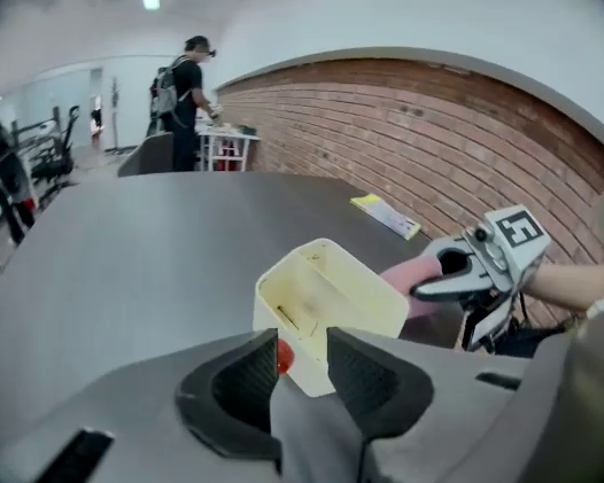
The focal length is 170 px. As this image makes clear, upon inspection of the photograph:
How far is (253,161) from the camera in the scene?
1916mm

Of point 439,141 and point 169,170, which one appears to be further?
point 169,170

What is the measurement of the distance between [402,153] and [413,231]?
35.3 centimetres

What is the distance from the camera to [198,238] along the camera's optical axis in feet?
0.98

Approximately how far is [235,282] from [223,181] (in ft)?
1.35

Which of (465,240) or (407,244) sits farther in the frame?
(407,244)

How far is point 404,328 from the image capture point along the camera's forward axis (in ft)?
0.83

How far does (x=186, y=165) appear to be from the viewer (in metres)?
1.38

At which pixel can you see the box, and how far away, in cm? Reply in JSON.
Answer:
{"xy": [330, 294], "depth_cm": 17.1}

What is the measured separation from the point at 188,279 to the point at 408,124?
91.3cm

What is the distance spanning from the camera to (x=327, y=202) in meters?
0.60

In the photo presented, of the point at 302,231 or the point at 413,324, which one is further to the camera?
the point at 302,231

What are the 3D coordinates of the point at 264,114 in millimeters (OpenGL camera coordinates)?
(-383, 1304, -1530)

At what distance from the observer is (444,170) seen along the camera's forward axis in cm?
52.8

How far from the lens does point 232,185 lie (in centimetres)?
52.0

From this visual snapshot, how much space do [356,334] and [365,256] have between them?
12.76 inches

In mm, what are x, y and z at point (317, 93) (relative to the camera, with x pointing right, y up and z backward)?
(99, 981, -945)

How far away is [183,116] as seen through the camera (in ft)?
3.67
